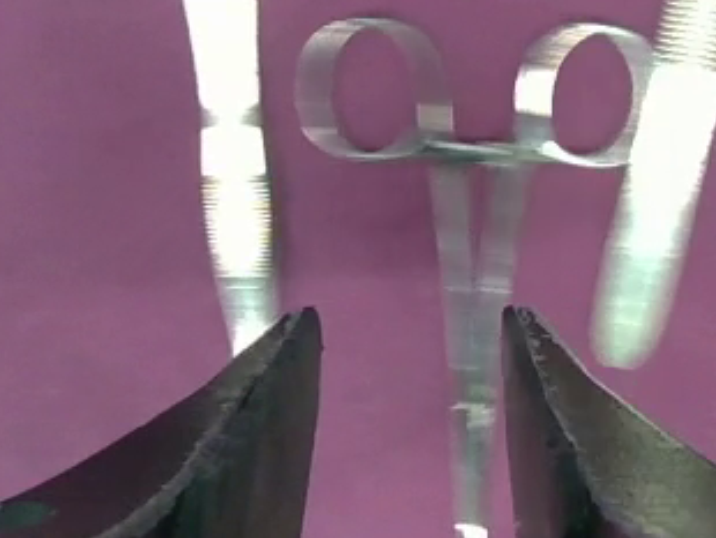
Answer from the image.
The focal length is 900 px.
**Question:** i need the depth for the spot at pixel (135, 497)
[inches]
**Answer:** 3.2

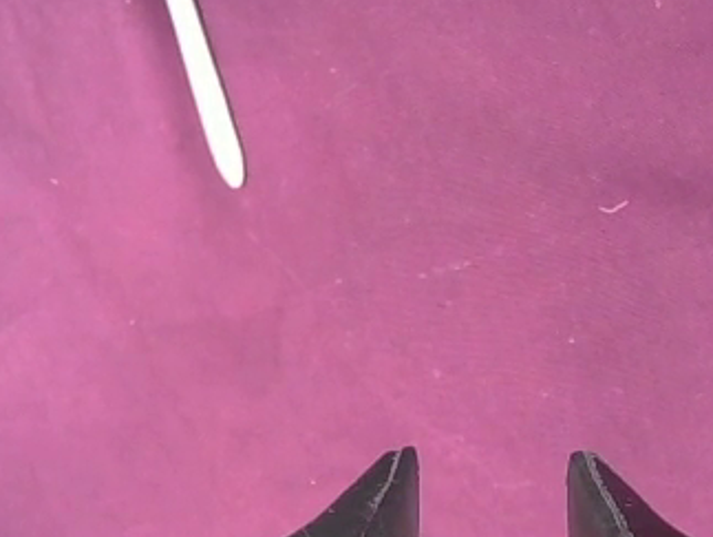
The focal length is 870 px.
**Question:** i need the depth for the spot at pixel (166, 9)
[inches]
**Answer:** 11.8

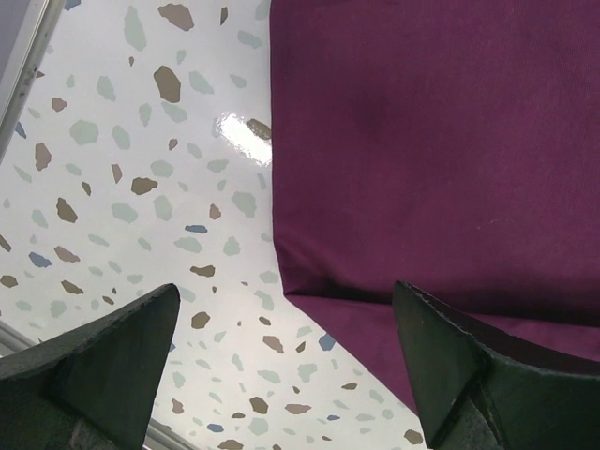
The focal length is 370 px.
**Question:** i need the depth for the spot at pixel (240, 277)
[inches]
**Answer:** 10.6

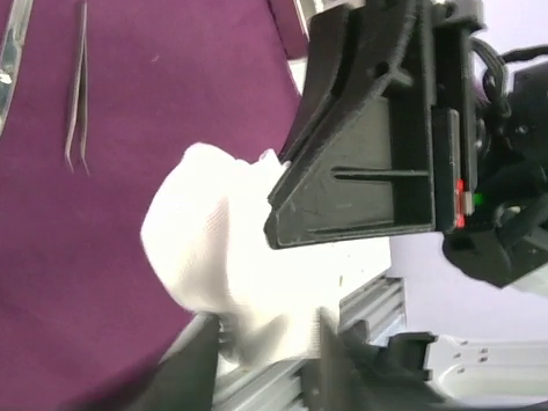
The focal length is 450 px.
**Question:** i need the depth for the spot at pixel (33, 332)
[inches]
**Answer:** 11.1

